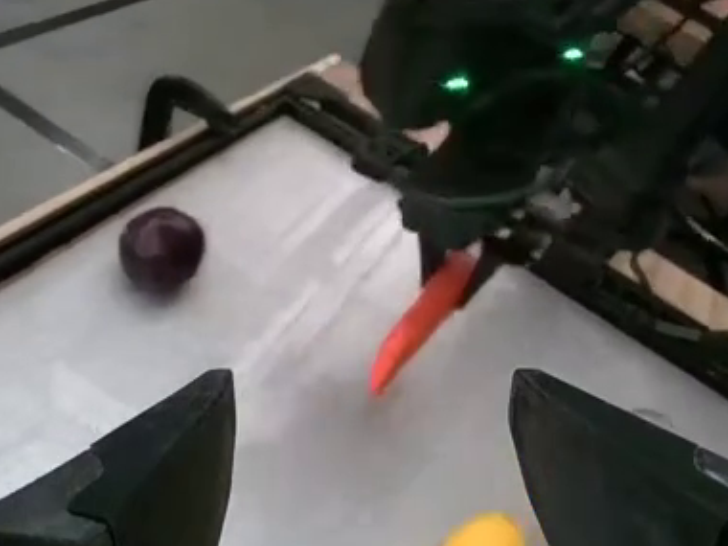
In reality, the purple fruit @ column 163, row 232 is 0.062 m wide.
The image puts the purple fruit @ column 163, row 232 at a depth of 0.465 m.
